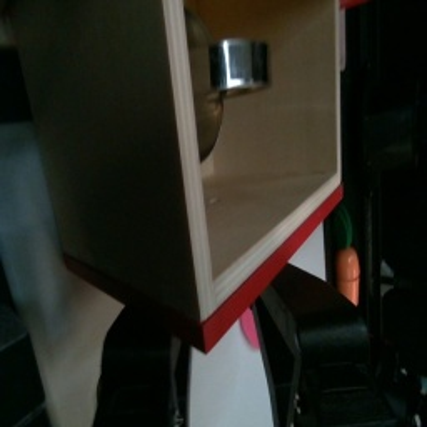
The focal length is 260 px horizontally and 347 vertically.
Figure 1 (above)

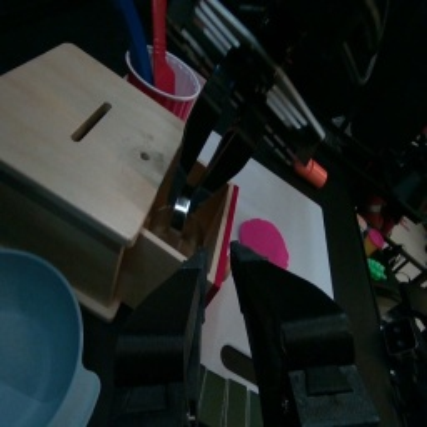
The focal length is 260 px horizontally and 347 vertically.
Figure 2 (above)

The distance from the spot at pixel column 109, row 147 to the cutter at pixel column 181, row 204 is 6 cm.
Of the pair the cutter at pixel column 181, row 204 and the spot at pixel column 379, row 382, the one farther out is the spot at pixel column 379, row 382.
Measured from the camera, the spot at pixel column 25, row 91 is 20 cm away.
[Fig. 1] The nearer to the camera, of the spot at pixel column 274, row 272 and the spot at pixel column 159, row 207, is the spot at pixel column 159, row 207.
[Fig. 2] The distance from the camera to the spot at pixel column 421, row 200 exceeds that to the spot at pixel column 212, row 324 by 37 cm.
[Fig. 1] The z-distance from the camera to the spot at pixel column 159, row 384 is 7 cm.
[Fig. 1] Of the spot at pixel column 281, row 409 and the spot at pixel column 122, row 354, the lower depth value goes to the spot at pixel column 122, row 354.
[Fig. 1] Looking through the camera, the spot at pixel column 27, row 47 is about 9 cm away.
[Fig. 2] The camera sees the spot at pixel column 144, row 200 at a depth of 19 cm.
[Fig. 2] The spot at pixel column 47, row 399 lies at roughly 18 cm from the camera.
